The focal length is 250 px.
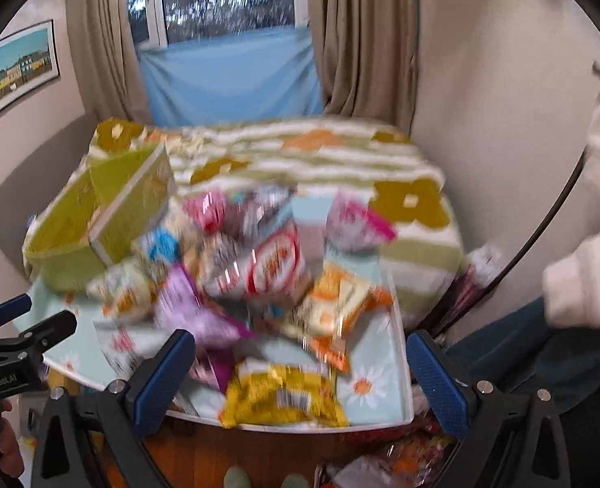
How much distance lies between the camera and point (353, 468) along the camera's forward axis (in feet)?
1.779

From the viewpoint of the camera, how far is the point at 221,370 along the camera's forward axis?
0.237 metres

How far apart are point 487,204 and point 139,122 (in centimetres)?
195.3

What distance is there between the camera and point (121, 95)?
1.086m

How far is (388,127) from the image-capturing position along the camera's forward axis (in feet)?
4.024

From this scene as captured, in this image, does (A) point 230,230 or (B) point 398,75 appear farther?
(B) point 398,75

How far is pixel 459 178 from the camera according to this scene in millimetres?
881

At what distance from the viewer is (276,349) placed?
0.272 m

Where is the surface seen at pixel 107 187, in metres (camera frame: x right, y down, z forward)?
(-0.482, -0.154, 0.480)

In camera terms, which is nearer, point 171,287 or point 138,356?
point 138,356

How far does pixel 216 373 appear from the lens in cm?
23.3

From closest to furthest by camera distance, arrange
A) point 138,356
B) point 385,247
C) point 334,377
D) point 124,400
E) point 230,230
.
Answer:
1. point 124,400
2. point 138,356
3. point 334,377
4. point 230,230
5. point 385,247

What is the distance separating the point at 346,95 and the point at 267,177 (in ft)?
2.663

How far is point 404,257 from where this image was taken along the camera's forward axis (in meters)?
0.619

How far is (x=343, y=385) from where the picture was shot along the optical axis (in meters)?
0.237

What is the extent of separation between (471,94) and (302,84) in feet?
3.453

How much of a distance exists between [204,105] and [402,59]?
1279mm

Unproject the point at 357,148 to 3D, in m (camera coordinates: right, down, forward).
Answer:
(0.244, -0.408, 0.989)

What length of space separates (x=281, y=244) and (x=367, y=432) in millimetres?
666

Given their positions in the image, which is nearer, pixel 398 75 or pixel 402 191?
pixel 402 191

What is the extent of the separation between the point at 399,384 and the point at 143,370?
0.836ft

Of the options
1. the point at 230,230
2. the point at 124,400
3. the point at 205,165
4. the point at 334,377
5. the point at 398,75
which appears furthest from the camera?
the point at 398,75

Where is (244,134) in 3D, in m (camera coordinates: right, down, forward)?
(-0.269, -0.543, 1.126)
